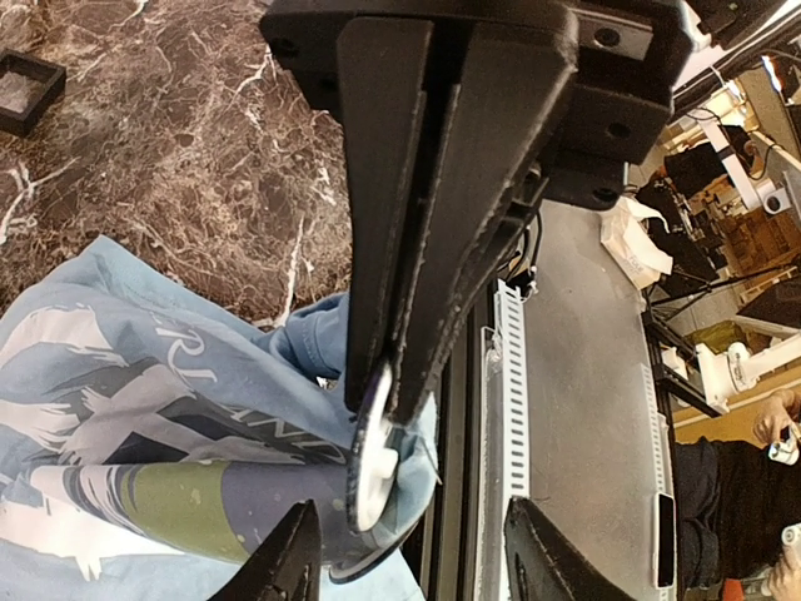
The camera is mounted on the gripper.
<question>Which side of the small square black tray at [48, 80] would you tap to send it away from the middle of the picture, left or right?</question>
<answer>Right.</answer>
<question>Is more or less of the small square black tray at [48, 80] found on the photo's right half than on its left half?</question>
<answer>Less.</answer>
